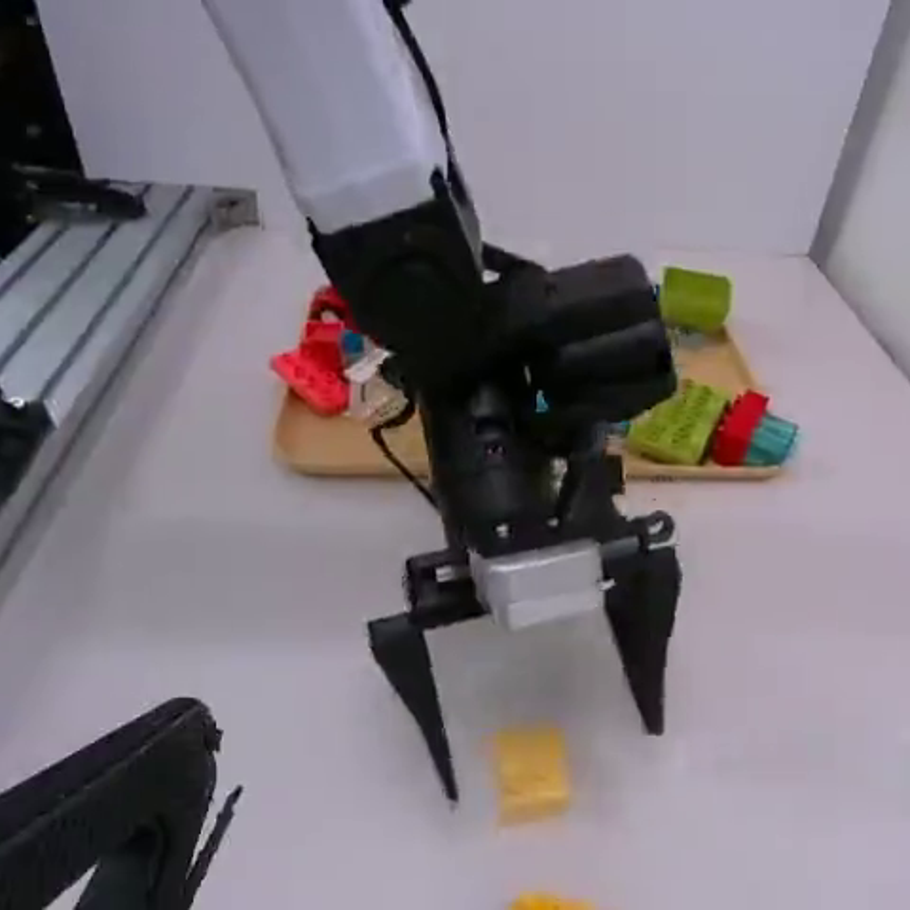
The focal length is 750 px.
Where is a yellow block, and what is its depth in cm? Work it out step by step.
Position in the image: (533, 768)
Edge pixels: (528, 728), (537, 819)
Size in the image = √((537 - 528)² + (819 - 728)²) = 91 px
Actual size ≈ 4.1 cm
Distance from the camera = focal length · actual size / size in the image = 750 · 4.1 / 91 = 33.8 cm
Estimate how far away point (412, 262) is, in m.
0.287
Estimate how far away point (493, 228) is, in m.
0.823
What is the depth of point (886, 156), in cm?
78.4
